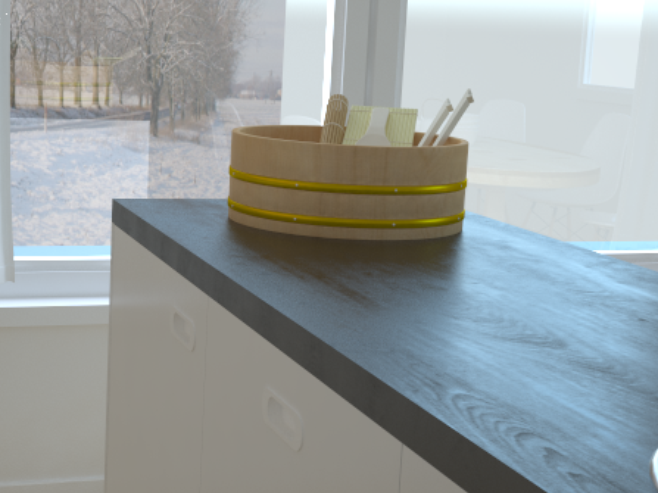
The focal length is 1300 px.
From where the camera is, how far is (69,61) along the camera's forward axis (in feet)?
10.6

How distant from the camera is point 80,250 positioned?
3.33 metres

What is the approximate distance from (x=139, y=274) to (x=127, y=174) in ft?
4.48

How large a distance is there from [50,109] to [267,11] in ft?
2.05

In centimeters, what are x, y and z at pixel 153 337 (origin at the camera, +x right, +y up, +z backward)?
(-26, -14, -193)

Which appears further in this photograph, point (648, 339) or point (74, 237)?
point (74, 237)

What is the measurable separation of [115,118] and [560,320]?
2.07 meters

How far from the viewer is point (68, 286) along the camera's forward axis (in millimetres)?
3303

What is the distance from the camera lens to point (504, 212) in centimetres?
376

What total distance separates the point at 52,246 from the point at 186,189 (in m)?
0.38

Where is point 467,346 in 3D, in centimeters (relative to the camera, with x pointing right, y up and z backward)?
(14, -10, -129)

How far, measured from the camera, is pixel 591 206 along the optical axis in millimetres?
3862

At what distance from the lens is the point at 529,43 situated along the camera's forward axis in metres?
3.70

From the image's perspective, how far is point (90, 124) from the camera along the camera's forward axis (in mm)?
3285

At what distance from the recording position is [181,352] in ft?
5.84

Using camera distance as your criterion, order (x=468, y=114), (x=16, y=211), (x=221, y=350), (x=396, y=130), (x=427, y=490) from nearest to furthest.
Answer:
1. (x=427, y=490)
2. (x=221, y=350)
3. (x=396, y=130)
4. (x=16, y=211)
5. (x=468, y=114)

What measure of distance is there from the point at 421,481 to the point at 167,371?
84 centimetres

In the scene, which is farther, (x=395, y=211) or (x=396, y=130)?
(x=396, y=130)

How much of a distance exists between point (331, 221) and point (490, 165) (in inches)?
74.0

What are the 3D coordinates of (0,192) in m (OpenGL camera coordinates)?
(-0.79, 0.13, -3.09)

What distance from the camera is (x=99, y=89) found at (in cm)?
328

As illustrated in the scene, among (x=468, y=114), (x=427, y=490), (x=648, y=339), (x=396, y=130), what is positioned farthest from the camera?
(x=468, y=114)

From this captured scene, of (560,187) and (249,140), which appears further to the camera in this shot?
(560,187)
